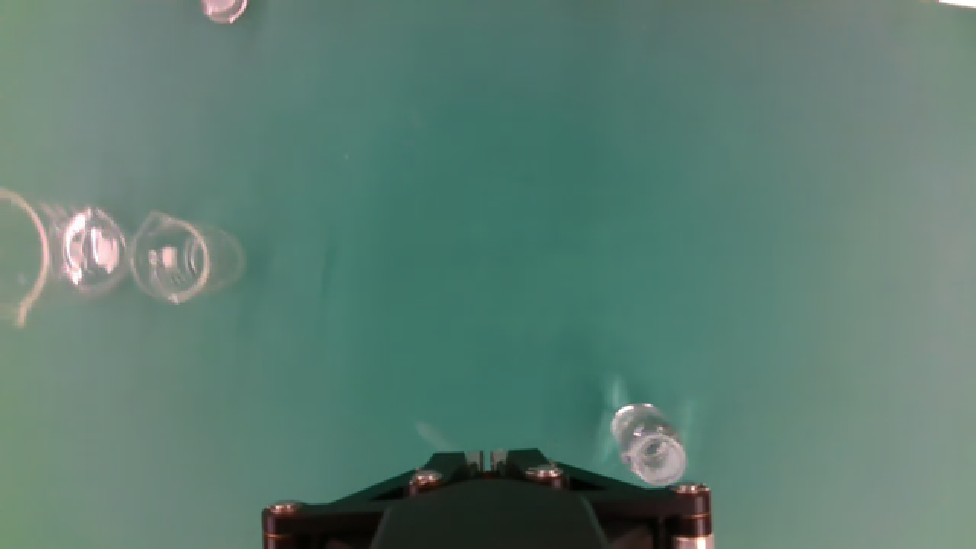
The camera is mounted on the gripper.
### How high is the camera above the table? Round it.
It's 56 cm up.

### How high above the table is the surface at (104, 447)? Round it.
Its height is 0 cm.

